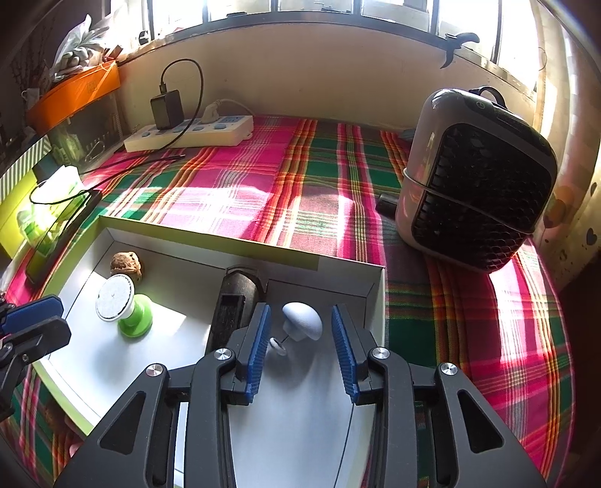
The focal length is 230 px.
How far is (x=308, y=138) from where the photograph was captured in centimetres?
31.9

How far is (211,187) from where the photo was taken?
0.754 feet

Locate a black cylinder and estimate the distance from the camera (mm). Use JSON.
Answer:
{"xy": [235, 296], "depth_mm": 123}

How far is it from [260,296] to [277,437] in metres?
0.083

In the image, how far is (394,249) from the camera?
17.9 cm

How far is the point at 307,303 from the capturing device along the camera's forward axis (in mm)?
146

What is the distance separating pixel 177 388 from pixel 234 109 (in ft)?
1.413

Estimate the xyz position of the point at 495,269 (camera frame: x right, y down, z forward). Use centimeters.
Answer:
(16.4, 1.5, 14.1)

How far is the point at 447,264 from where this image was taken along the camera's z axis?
169 millimetres

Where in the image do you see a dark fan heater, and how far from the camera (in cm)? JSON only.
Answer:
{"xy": [477, 180], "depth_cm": 10.8}

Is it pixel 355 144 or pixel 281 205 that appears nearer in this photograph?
pixel 281 205

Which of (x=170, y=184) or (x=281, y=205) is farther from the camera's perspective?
(x=170, y=184)

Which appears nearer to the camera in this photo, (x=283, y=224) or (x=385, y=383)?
(x=385, y=383)

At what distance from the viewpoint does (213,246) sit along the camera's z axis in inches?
5.64

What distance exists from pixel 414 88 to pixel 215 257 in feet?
1.365

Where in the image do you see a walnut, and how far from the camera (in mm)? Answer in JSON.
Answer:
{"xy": [127, 264], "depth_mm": 132}

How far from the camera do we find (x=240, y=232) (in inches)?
7.40

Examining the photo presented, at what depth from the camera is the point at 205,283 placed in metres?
0.153

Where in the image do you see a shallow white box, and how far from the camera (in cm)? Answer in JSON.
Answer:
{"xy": [210, 240], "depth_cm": 14.0}

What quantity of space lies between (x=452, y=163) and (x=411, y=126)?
0.319 m

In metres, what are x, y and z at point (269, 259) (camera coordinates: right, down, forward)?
(-0.018, 0.005, 0.139)
